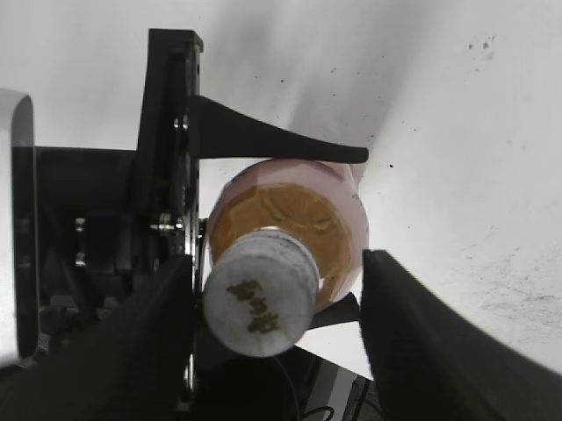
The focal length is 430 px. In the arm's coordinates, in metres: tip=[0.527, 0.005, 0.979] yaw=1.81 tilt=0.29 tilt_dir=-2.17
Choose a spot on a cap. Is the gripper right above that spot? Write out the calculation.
Cap: at (261, 303)
Going straight down, the gripper lands at: (279, 284)
Offset right in the picture ~ -0.002 m
Offset up in the picture ~ 0.000 m
Picture right, in the arm's axes = (cos(yaw), sin(yaw)) = (cos(1.81), sin(1.81)) = (-0.237, 0.972)
Picture up, in the arm's axes = (-sin(yaw), cos(yaw)) = (-0.972, -0.237)
Move = offset right * picture right + offset up * picture up = -0.002 * (-0.237, 0.972) + 0.000 * (-0.972, -0.237) = (0.000, -0.002) m
Target = tip + move = (0.527, 0.005) + (0.000, -0.002) = (0.527, 0.003) m
Length of the move = sqrt(0.000**2 + (-0.002)**2) = 0.002 m
Lined up (within 0.02 m)? 0.002 < 0.02, so yes
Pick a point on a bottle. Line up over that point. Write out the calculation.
Bottle: at (290, 215)
Going straight down, the gripper lands at: (279, 284)
Offset right in the picture ~ -0.001 m
Offset up in the picture ~ 0.014 m
Picture right, in the arm's axes = (cos(yaw), sin(yaw)) = (cos(1.81), sin(1.81)) = (-0.237, 0.972)
Picture up, in the arm's axes = (-sin(yaw), cos(yaw)) = (-0.972, -0.237)
Move = offset right * picture right + offset up * picture up = -0.001 * (-0.237, 0.972) + 0.014 * (-0.972, -0.237) = (-0.013, -0.004) m
Target = tip + move = (0.527, 0.005) + (-0.013, -0.004) = (0.514, 0.001) m
Length of the move = sqrt((-0.013)**2 + (-0.004)**2) = 0.014 m
Lined up before moving (within 0.02 m)? 0.014 < 0.02, so yes
